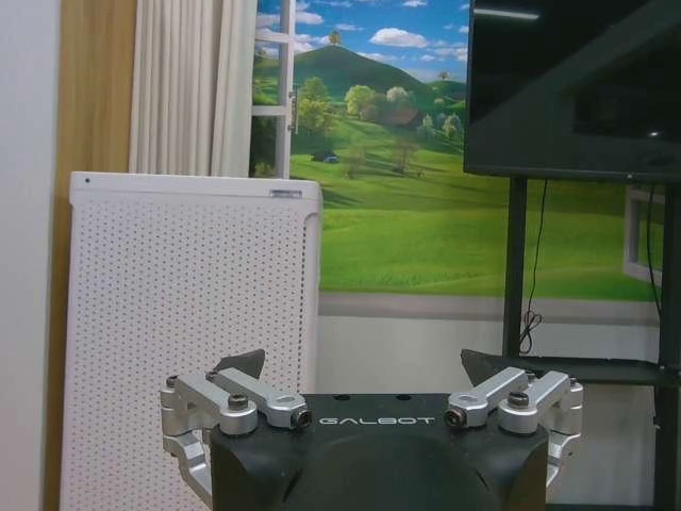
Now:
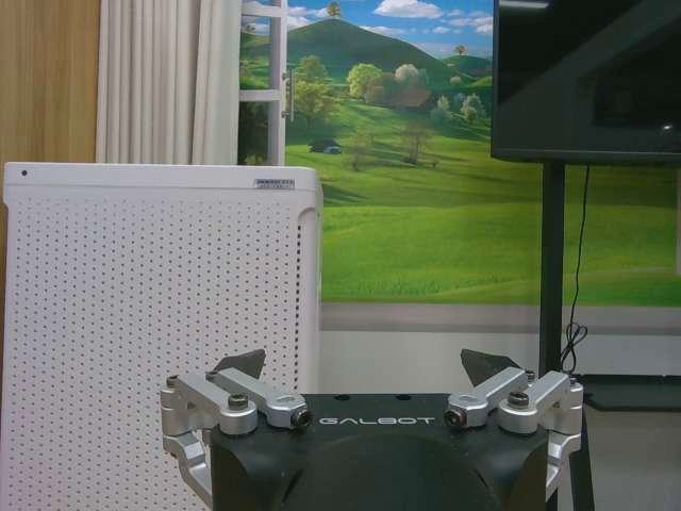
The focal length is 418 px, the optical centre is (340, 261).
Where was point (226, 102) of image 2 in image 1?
[240, 117]
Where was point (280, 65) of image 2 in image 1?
[287, 84]
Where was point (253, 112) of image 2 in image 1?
[263, 125]
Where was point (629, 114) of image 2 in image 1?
[578, 139]
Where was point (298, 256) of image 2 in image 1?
[303, 255]
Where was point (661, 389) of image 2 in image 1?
[601, 368]
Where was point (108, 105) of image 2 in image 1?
[139, 118]
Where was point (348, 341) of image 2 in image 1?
[341, 325]
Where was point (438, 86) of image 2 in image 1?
[424, 106]
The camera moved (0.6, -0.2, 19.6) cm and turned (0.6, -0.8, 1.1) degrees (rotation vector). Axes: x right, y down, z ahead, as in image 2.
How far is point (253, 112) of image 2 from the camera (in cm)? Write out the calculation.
Same point in image 1: (263, 125)
Lens distortion: small
Corrected for the turn = (263, 125) rotated by (-0.6, 0.8, -1.1) degrees = (267, 132)
Parallax in y = 132 - 112 = 20 px
Pixels from centre = 132 - 261 = -129 px
Depth = (focal length * move down - pixels from centre * move ahead) / parallax = (418 * (-0.2) - (-129) * 19.6) / 20 = (-83.6 - (-2528.4)) / 20 = 2444.8 / 20 = 122.2 cm
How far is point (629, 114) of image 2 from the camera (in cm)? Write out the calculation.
Same point in image 1: (578, 139)
Lens distortion: small
Corrected for the turn = (578, 139) rotated by (-0.6, 0.8, -1.1) degrees = (583, 138)
Parallax in x = 583 - 629 = -46 px
Pixels from centre = 583 - 340 = 243 px
Depth = (focal length * move right - pixels from centre * move ahead) / parallax = (418 * 0.6 - 243 * 19.6) / (-46) = (250.8 - 4762.8) / (-46) = -4512 / (-46) = 98.1 cm
